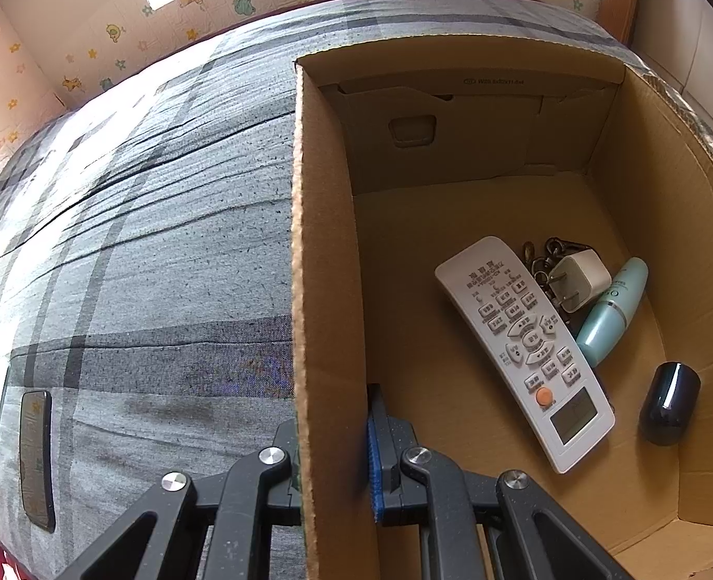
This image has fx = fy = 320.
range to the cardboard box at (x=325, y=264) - 9.7 centimetres.
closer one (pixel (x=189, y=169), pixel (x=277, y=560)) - Pixel (x=277, y=560).
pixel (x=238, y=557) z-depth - 4.2 centimetres.
